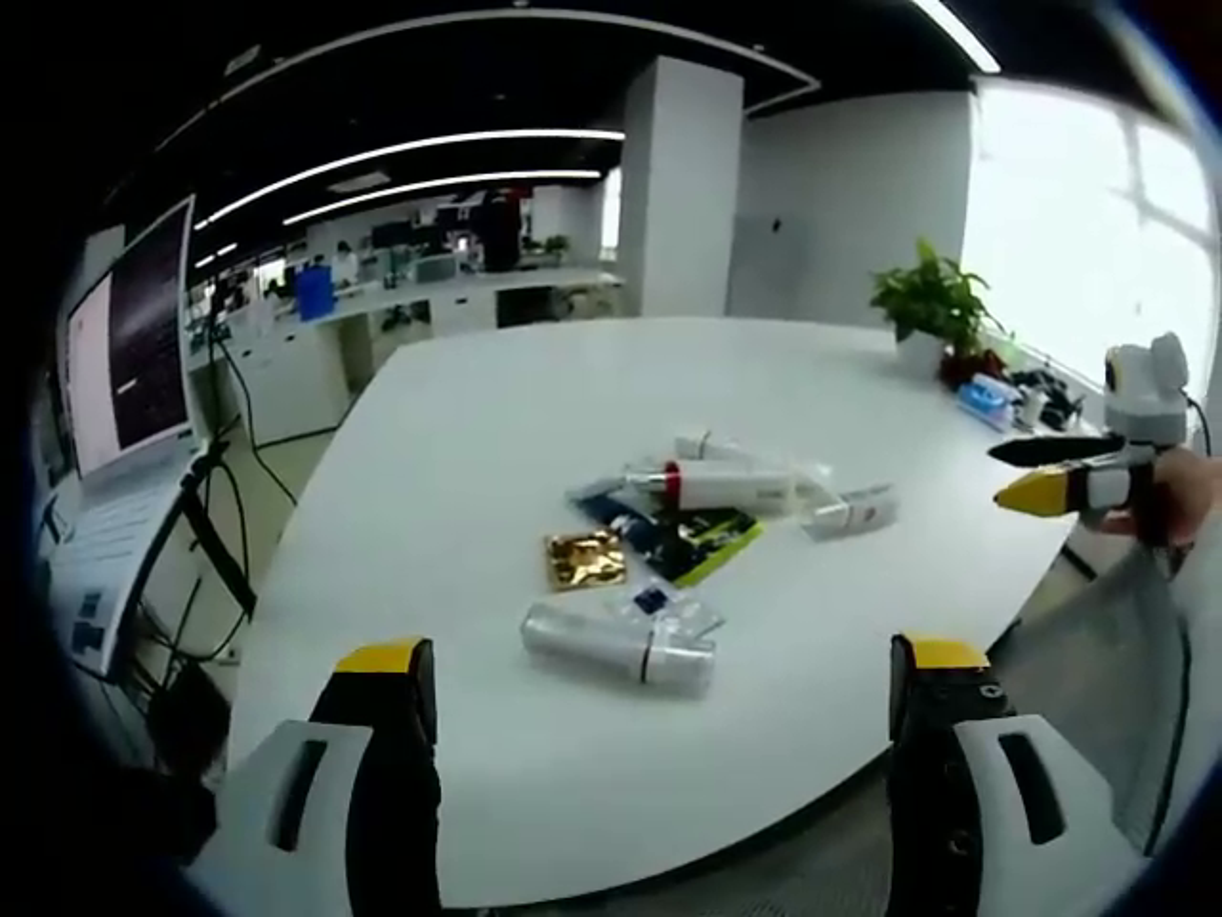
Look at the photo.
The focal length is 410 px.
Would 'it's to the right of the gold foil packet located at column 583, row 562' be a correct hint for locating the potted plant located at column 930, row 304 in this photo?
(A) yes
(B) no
(A) yes
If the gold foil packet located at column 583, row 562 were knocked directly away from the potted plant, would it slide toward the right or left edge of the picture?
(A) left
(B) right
(A) left
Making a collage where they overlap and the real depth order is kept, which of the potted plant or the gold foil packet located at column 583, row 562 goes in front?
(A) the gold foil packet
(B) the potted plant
(A) the gold foil packet
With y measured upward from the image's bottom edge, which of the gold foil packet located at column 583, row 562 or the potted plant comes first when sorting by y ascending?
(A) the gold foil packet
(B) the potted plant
(A) the gold foil packet
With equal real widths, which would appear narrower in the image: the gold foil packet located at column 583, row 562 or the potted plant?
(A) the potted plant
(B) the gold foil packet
(A) the potted plant
